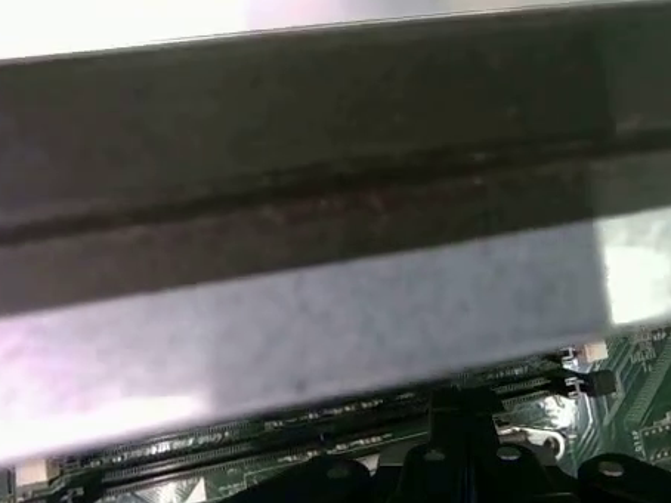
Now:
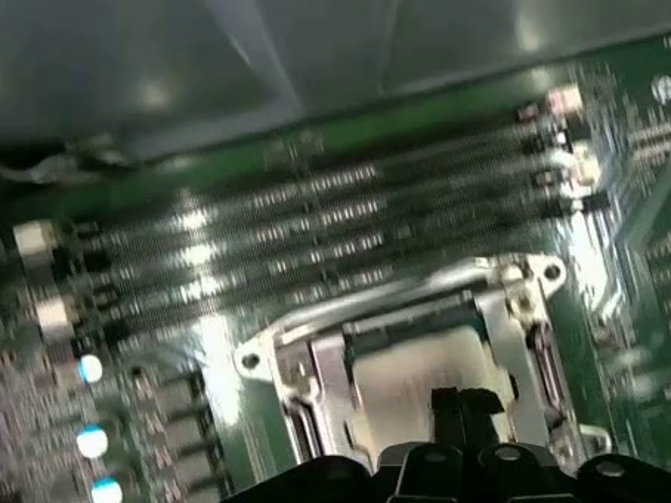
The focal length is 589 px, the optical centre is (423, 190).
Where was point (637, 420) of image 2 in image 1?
out of view
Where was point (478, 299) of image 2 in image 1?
hidden
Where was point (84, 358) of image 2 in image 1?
out of view
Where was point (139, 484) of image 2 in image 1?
out of view
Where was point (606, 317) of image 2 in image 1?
hidden
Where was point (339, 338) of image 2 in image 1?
out of view
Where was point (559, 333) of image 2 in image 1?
out of view
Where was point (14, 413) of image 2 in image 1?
out of view
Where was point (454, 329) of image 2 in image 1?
out of view
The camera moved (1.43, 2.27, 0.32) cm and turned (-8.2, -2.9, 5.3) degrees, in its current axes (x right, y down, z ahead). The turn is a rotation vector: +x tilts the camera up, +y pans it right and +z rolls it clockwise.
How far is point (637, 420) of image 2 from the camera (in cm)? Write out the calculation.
In image 1: out of view, so can't triangulate
Estimated depth ≈ 18.5 cm
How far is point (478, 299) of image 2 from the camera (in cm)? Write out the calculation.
In image 1: hidden, so can't triangulate
Estimated depth ≈ 17.5 cm
